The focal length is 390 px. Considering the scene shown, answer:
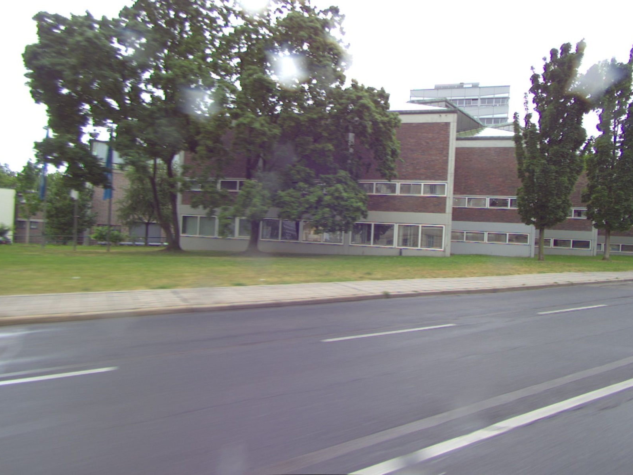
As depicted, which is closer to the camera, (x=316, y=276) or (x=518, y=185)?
(x=316, y=276)

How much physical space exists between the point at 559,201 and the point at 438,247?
829cm

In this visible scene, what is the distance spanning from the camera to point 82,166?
19964 mm

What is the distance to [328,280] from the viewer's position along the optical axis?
41.0ft

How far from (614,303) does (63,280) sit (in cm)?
1415

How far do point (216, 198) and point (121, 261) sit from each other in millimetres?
7627

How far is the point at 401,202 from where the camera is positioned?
27.9 metres

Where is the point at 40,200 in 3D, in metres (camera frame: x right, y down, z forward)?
(-22.07, -2.84, 31.19)

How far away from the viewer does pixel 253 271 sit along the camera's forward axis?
512 inches

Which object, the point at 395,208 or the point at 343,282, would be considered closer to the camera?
the point at 343,282

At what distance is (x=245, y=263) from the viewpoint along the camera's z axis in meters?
14.3

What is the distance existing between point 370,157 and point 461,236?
11.4 metres

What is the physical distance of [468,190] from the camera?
110ft

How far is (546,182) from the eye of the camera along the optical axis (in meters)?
24.9

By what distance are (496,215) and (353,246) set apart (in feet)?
44.2

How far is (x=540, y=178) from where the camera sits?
2474 cm

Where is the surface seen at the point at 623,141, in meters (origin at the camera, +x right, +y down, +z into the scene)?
(23.93, -7.18, 30.35)

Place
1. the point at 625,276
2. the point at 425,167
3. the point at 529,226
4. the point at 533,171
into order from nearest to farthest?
1. the point at 625,276
2. the point at 533,171
3. the point at 425,167
4. the point at 529,226

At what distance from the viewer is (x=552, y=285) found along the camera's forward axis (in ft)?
46.5

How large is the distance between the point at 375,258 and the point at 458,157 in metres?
19.5

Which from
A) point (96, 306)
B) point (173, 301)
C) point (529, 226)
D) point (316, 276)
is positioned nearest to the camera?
point (96, 306)

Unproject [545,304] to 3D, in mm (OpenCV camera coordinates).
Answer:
(5765, 1628, 9790)

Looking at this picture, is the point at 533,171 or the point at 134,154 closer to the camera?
the point at 134,154
